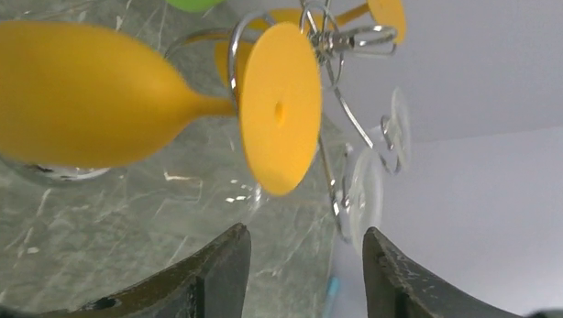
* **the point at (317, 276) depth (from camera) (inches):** 32.5
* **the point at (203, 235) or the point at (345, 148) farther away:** point at (345, 148)
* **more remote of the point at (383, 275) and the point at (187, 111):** point at (187, 111)
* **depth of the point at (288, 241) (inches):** 29.6
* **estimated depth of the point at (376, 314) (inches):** 4.2
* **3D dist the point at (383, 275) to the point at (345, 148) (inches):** 35.9
